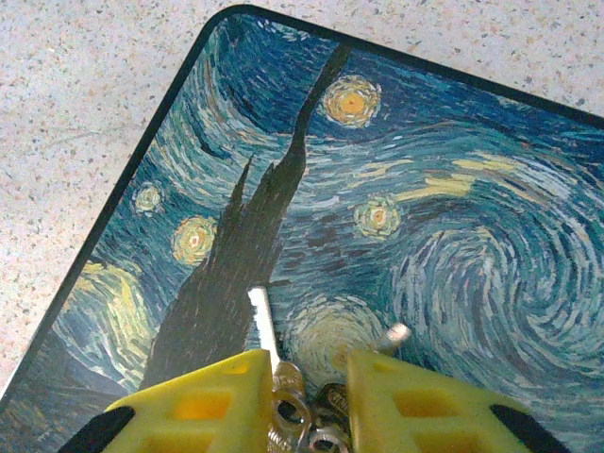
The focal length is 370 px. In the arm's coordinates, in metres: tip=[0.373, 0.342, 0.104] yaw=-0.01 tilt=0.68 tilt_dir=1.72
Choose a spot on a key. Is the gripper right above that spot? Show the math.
Key: at (261, 321)
Spot straight below the gripper: (311, 363)
Offset right in the picture ≈ -0.014 m
Offset up in the picture ≈ 0.011 m
Picture right, in the arm's axes = (cos(yaw), sin(yaw)) = (cos(-0.01), sin(-0.01)) = (1.000, -0.010)
Picture up, in the arm's axes = (-sin(yaw), cos(yaw)) = (0.010, 1.000)
Move = offset right · picture right + offset up · picture up = -0.014 · (1.000, -0.010) + 0.011 · (0.010, 1.000) = (-0.014, 0.011) m
Target = tip + move = (0.373, 0.342) + (-0.014, 0.011) = (0.359, 0.353) m
Length of the move = √((-0.014)² + 0.011²) = 0.018 m
Lined up (within 0.02 m)? 0.018 < 0.02, so yes
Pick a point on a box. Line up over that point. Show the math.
Box: at (453, 190)
Spot straight below the gripper: (311, 363)
Offset right in the picture ≈ 0.041 m
Offset up in the picture ≈ 0.046 m
Picture right, in the arm's axes = (cos(yaw), sin(yaw)) = (cos(-0.01), sin(-0.01)) = (1.000, -0.010)
Picture up, in the arm's axes = (-sin(yaw), cos(yaw)) = (0.010, 1.000)
Move = offset right · picture right + offset up · picture up = 0.041 · (1.000, -0.010) + 0.046 · (0.010, 1.000) = (0.041, 0.046) m
Target = tip + move = (0.373, 0.342) + (0.041, 0.046) = (0.414, 0.388) m
Length of the move = √(0.041² + 0.046²) = 0.062 m
Already lined up (within 0.02 m)? 0.062 ≥ 0.02, so no
